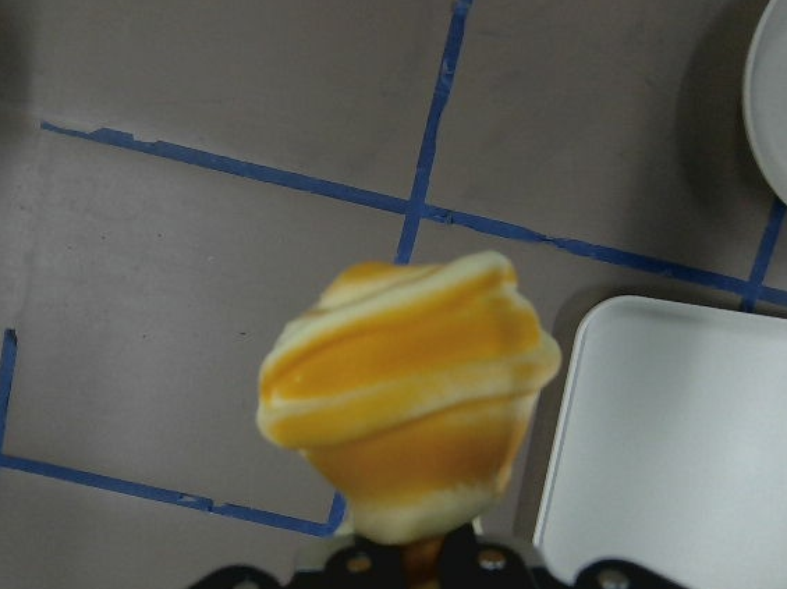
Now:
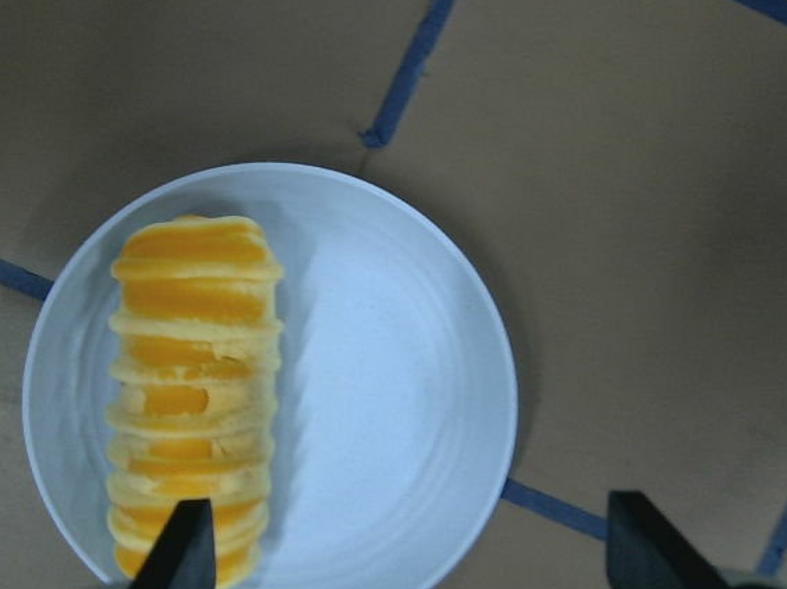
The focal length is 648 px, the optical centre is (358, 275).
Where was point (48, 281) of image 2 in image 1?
out of view
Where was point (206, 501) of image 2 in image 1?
on the gripper
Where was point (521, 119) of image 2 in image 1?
out of view
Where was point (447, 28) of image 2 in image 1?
out of view
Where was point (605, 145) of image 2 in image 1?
out of view
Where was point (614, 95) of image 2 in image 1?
out of view
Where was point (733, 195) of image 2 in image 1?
out of view
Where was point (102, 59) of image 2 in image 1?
out of view
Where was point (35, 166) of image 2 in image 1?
out of view
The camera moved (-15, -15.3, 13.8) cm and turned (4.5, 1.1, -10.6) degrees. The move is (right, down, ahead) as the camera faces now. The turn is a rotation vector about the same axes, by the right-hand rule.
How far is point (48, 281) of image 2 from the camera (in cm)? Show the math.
Same point in image 1: out of view, so can't triangulate
Depth ≈ 28.4 cm
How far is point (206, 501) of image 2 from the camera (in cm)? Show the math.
Same point in image 1: it moves with the camera, so can't triangulate
Depth ≈ 14.3 cm
